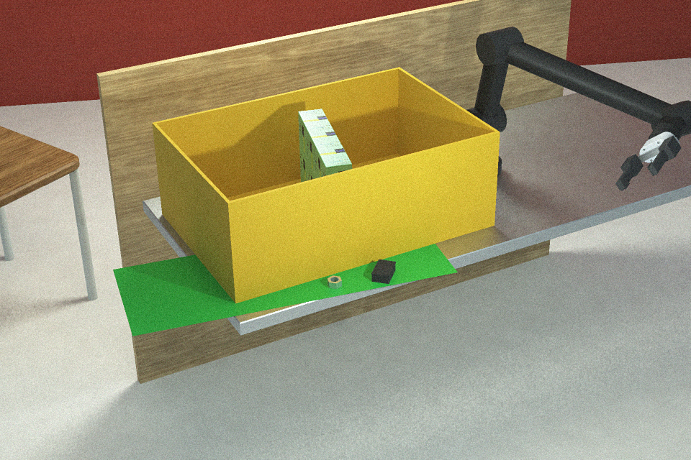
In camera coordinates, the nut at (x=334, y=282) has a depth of 2.2 meters.
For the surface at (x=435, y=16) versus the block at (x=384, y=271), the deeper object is the surface at (x=435, y=16).
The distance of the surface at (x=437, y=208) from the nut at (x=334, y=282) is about 0.3 meters.
